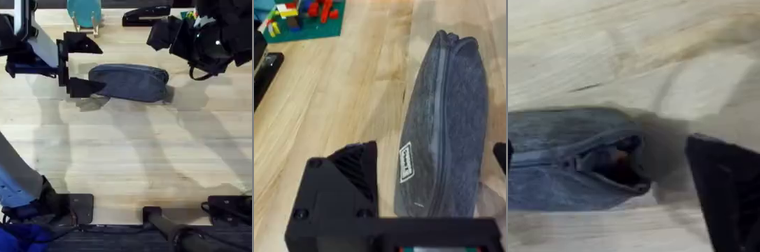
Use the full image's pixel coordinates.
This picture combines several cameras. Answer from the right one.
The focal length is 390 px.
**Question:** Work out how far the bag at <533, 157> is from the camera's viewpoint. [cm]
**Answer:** 27.1 centimeters

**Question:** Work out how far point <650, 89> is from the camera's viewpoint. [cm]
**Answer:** 33.4 centimeters

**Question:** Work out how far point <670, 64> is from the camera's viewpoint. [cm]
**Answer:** 32.9 centimeters

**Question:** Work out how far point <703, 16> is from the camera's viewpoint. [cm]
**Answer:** 32.0 centimeters

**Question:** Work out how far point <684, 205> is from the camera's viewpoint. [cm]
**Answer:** 33.4 centimeters

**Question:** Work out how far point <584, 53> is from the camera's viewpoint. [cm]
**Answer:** 34.6 centimeters

